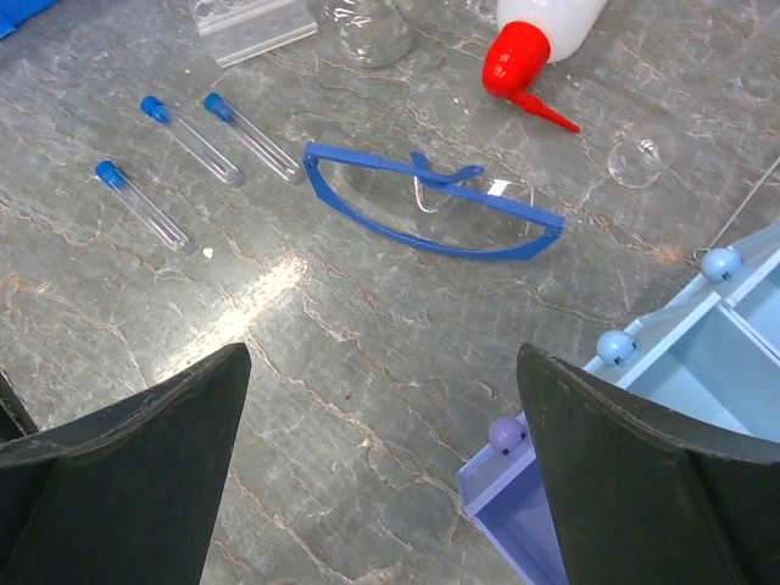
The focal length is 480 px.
Along the tool's pointing axis, how far past the tip is the light blue organizer @ (x=700, y=356) in meters? Format: JSON

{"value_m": 0.057}

What's the camera depth reading for the red-nozzled squeeze bottle in meters? Format: JSON

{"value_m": 0.279}

How far do I need to slide sideways to line up with the light blue organizer @ (x=700, y=356) in meters? Format: JSON Positive means right.

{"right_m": 0.171}

Could you work out how far sideways the hand needs to shift to line up with the red-nozzled squeeze bottle in meters? Format: JSON Use signs: + is right.

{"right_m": 0.095}

